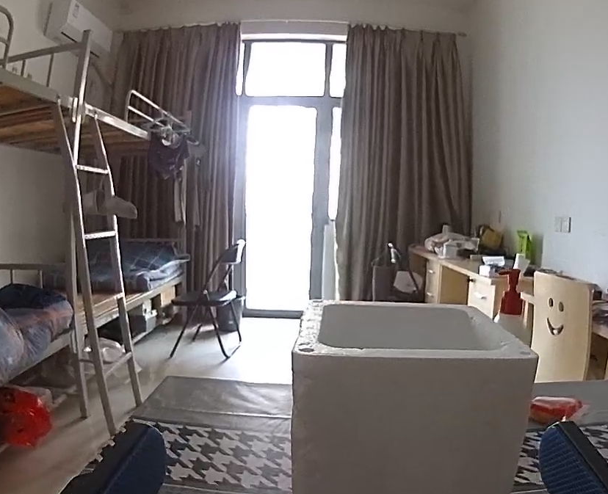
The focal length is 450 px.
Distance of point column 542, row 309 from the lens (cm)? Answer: 135.1 cm
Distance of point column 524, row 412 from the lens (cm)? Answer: 27.7 cm
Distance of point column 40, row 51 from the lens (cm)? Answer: 183.3 cm
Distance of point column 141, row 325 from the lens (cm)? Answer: 314.5 cm
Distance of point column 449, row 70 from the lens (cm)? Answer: 383.3 cm
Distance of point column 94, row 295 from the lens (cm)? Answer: 271.9 cm
